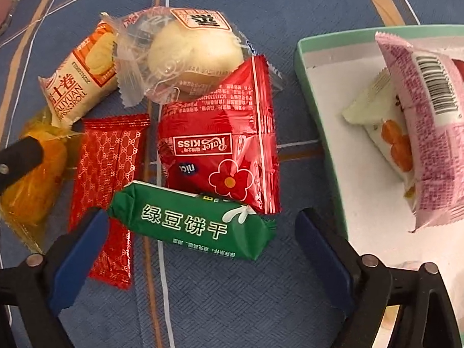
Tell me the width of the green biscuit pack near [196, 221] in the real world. 24 millimeters
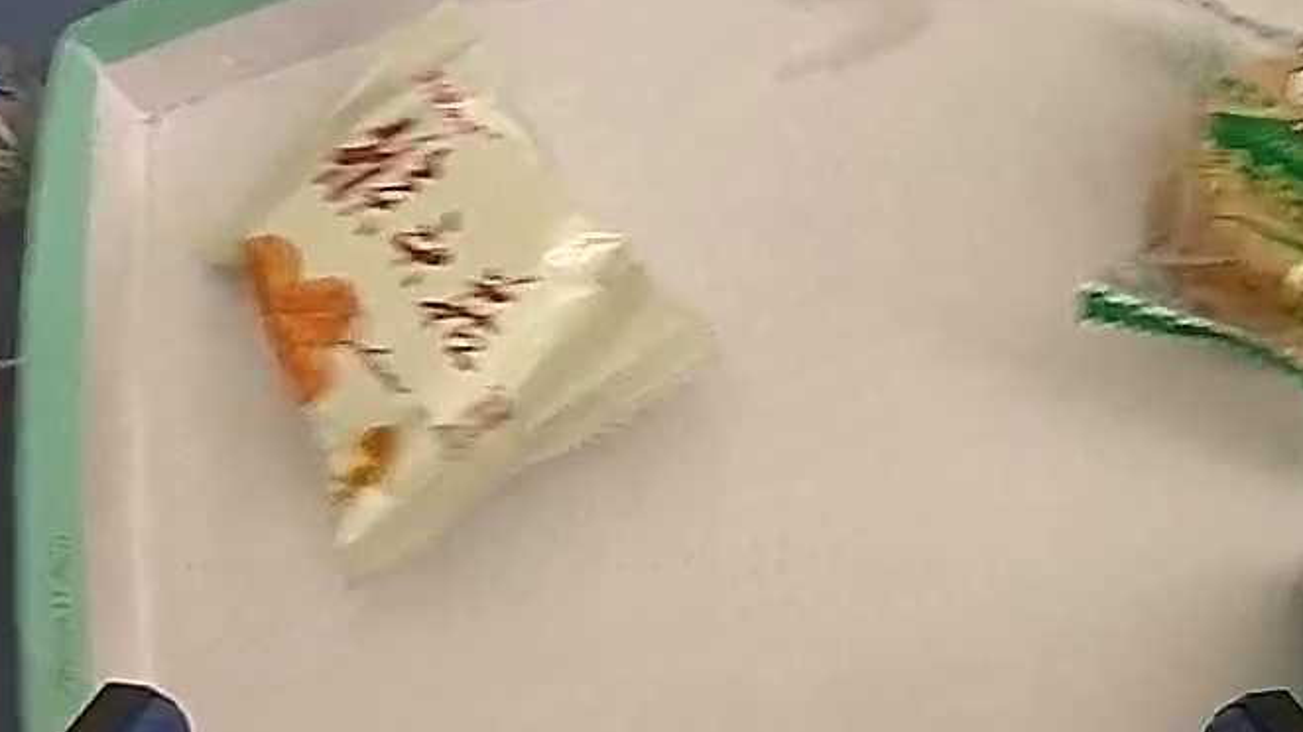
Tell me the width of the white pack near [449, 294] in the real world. 55 millimeters
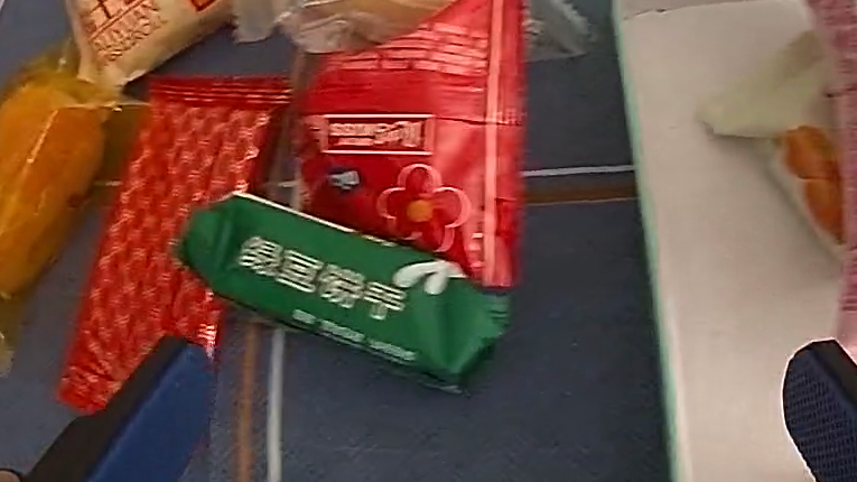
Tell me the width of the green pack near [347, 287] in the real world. 24 millimeters
